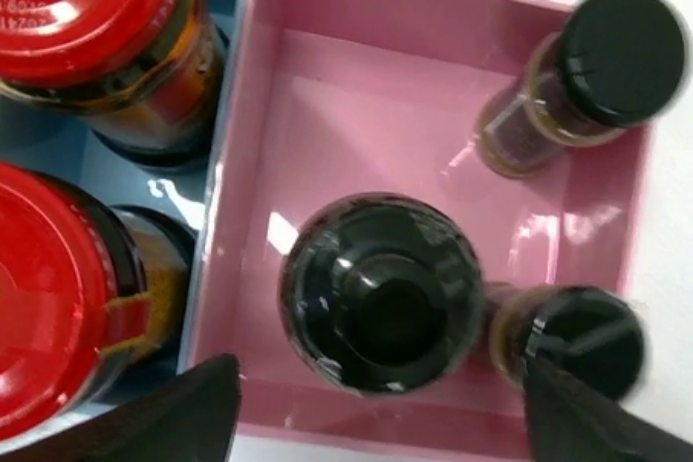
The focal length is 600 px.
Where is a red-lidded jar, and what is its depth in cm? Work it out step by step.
Pixel: (29, 300)
Endpoints: (44, 178), (44, 419)
Size in pixels = 419 − 178 = 241 px
True size ≈ 5.4 cm
Depth = focal length × true size / size in pixels = 600 × 5.4 / 241 = 13.4 cm
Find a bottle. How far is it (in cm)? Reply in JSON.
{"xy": [600, 75], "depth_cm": 17.5}
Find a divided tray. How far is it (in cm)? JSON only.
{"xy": [366, 66], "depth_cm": 27.0}
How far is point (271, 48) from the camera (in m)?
0.244
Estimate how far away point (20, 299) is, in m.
0.130
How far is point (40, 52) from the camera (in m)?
0.129
